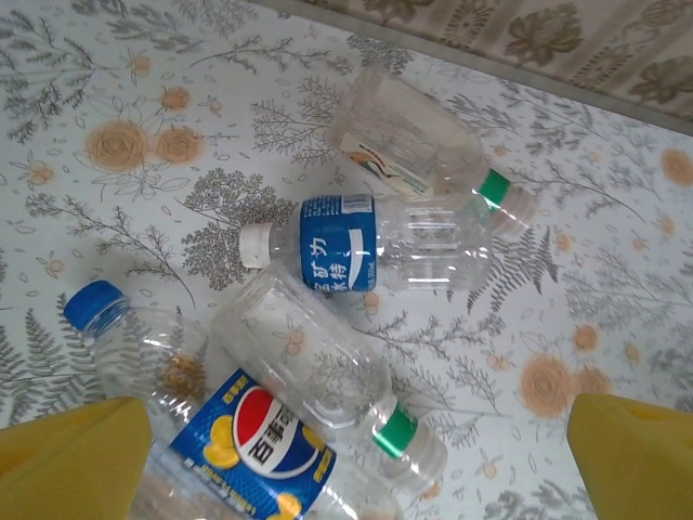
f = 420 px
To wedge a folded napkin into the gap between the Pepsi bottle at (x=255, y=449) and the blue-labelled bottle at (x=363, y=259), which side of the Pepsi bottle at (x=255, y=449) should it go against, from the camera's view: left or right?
right
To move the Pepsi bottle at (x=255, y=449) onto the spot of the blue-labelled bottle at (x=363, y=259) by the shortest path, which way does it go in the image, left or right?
right
